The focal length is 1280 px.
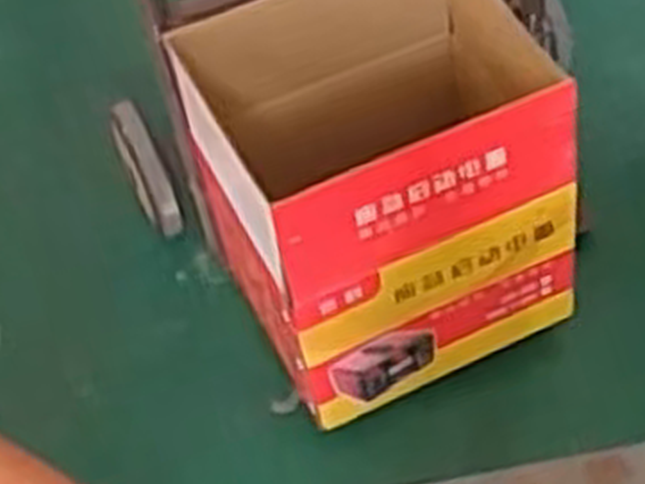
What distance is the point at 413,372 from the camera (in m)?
1.555

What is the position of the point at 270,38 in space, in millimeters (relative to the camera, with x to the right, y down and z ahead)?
(-58, -237, 1553)

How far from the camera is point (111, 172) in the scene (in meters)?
1.864

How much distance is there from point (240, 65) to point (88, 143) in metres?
0.404

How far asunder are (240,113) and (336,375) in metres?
0.348

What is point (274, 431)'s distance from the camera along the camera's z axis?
67.16 inches

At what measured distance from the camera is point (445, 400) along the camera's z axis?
1.692 metres

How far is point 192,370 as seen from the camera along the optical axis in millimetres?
1772

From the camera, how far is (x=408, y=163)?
1.316 meters

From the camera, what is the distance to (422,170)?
132.5 cm

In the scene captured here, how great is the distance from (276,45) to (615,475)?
959mm

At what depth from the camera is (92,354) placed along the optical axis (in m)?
1.866

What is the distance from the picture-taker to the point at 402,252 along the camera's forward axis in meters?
1.396

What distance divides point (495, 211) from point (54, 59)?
778 millimetres

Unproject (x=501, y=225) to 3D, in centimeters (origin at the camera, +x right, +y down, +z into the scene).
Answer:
(20.2, -1.8, 143.8)

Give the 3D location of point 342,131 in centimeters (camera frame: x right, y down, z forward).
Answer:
(2.8, -13.8, 164.7)

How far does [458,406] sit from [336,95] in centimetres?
43.4
